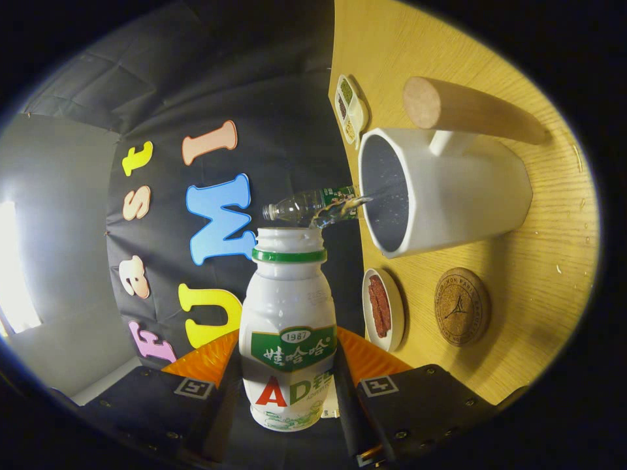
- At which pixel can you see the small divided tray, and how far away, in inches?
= (350,108), 13.9 inches
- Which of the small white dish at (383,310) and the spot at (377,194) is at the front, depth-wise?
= spot at (377,194)
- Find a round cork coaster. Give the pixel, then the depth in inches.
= (461,307), 5.2 inches
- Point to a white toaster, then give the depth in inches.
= Can't see any white toaster.
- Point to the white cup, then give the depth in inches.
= (441,192), 2.5 inches
